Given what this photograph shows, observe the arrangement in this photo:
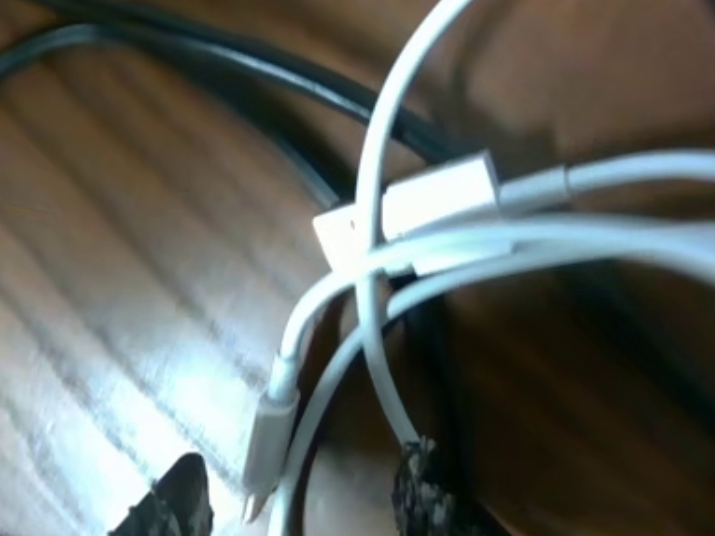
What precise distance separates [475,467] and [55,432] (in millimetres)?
84

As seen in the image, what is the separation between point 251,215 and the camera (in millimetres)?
104

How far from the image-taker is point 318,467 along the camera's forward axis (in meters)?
0.108

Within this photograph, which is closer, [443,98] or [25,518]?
[443,98]

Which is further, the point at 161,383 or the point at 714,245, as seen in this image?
the point at 161,383

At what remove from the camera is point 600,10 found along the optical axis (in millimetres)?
90

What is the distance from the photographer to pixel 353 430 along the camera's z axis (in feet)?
0.348

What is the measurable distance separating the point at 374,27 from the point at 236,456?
3.09 inches

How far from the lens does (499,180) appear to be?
8.9 centimetres

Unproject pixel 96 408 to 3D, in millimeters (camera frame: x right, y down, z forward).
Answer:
(-52, 28, 115)

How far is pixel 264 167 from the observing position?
0.102 m

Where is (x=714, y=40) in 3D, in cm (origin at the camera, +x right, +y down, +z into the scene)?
(4.8, -3.1, 8.8)

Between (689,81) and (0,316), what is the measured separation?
0.416 feet

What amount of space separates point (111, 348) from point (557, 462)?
0.270 ft

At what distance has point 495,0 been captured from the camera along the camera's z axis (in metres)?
0.092

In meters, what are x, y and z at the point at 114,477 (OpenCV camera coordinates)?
(-0.049, 0.043, 0.117)

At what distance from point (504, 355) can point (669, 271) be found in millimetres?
26

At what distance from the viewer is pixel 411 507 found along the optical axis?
0.085m

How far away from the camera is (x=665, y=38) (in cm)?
8.9

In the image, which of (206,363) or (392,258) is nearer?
(392,258)
